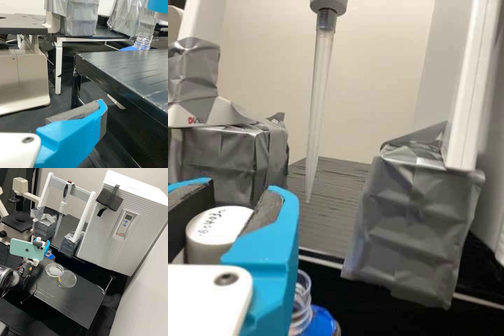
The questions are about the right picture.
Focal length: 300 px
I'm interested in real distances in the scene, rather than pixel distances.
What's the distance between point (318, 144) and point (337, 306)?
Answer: Best guess: 171 mm.
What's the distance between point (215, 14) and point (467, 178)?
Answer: Best guess: 305 mm.
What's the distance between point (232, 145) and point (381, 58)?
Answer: Best guess: 569 mm.
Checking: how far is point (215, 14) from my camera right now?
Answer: The camera is 333 mm from point (215, 14).
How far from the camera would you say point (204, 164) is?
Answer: Somewhere near 320 mm.
